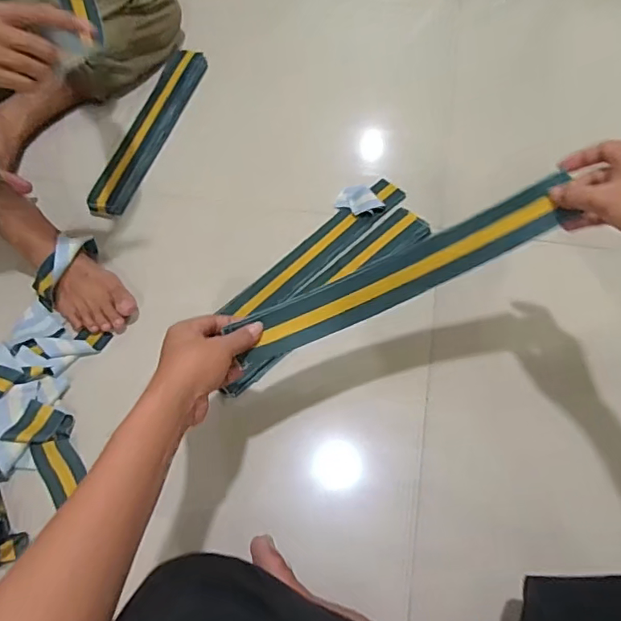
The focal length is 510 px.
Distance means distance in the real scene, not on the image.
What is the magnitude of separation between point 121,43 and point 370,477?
874 mm

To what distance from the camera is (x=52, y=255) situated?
71.9 centimetres

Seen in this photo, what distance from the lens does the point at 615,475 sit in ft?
2.046

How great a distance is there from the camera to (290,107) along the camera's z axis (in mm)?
1057

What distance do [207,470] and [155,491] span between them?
8.84 inches

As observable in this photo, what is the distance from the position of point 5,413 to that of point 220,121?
25.46 inches

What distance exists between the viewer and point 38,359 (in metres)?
0.700

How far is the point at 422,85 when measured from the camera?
105.8cm

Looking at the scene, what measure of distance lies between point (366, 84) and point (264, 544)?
3.109 ft

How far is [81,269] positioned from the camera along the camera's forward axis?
0.722m

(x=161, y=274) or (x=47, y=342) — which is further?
(x=161, y=274)

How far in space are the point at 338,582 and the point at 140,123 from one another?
0.801 metres

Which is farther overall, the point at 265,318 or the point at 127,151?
the point at 127,151

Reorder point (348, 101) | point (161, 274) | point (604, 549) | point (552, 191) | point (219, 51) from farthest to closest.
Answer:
point (219, 51) → point (348, 101) → point (161, 274) → point (604, 549) → point (552, 191)

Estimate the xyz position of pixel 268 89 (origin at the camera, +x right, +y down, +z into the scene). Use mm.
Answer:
(-91, -474, 1086)

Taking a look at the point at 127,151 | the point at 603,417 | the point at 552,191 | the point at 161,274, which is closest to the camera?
the point at 552,191

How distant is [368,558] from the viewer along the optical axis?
59.2 centimetres

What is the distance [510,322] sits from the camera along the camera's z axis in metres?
0.715

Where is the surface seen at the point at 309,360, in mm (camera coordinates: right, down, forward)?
(-2, 68, 687)

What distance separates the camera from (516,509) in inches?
24.11

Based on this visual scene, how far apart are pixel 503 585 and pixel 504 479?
11.7cm

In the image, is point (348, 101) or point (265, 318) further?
point (348, 101)

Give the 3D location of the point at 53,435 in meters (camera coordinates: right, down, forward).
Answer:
(-0.330, 0.161, 0.650)
